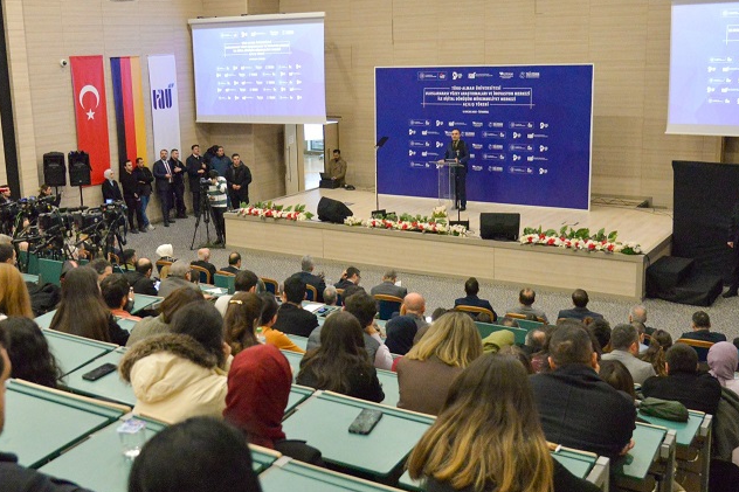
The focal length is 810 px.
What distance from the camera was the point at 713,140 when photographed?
11690 millimetres

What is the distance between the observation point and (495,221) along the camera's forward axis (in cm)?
987

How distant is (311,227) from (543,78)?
13.5 ft

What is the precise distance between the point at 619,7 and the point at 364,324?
29.5 feet

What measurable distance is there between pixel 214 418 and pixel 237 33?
13.0 meters

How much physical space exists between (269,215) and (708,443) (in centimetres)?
816

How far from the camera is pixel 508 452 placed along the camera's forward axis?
90.1 inches

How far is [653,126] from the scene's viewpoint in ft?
40.2

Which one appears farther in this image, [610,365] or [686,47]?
[686,47]

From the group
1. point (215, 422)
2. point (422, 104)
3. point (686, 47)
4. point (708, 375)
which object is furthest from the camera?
point (422, 104)

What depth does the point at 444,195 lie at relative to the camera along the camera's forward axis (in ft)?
42.5

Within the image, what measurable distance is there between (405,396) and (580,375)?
2.35 feet

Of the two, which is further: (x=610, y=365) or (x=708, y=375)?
(x=708, y=375)

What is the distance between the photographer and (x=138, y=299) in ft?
19.0

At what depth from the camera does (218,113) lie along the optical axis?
559 inches

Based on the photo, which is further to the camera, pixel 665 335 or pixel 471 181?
pixel 471 181

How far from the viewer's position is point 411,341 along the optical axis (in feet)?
17.9

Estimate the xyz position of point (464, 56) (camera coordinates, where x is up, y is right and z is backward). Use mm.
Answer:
(3134, 1562, -13386)

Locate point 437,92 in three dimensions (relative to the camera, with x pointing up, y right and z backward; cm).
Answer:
(242, 107, -1280)

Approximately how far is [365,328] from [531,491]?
2.84 m

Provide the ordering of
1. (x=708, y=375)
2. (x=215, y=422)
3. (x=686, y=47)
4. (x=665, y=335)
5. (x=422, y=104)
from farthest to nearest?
(x=422, y=104)
(x=686, y=47)
(x=665, y=335)
(x=708, y=375)
(x=215, y=422)

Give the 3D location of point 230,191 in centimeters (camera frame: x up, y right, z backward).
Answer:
(90, -226, -1302)

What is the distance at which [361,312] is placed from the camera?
4.88 metres
